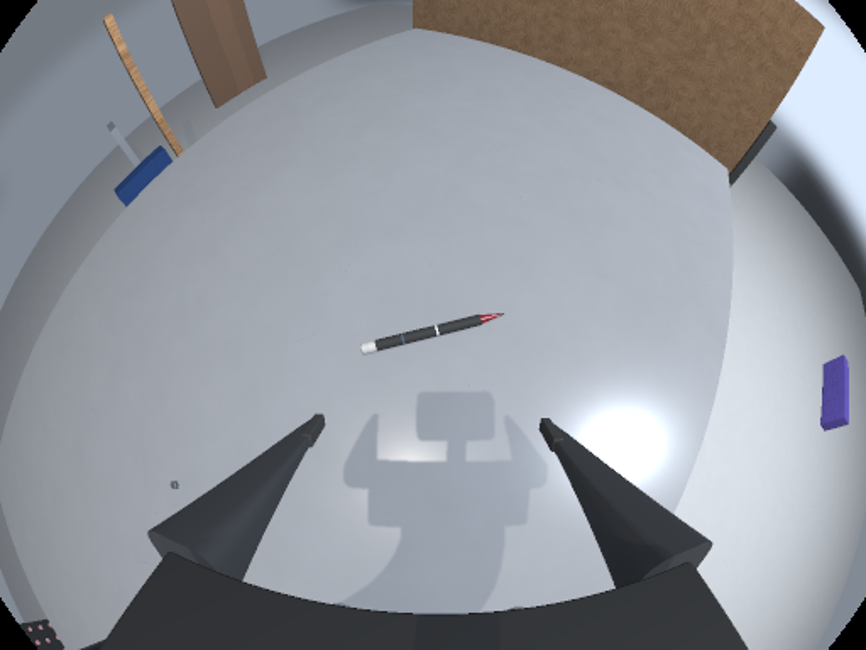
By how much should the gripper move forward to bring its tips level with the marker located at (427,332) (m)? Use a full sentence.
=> Along the gripper's pointing direction, the marker located at (427,332) lies ahead of the fingertips by 0.162 m.
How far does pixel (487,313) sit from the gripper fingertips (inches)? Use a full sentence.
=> Measured from the fingertips, pixel (487,313) is 7.7 in away.
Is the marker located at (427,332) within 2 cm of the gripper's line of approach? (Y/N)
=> Y
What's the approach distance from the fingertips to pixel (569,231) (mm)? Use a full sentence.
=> Only counting the approach direction, pixel (569,231) is forward of the fingertip plane by 257 mm.
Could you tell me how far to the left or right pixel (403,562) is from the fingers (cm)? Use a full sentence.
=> Seen from the wrist camera, pixel (403,562) is offset from the fingertips by 2.6 cm to the left.
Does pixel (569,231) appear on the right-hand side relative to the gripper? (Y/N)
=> Y
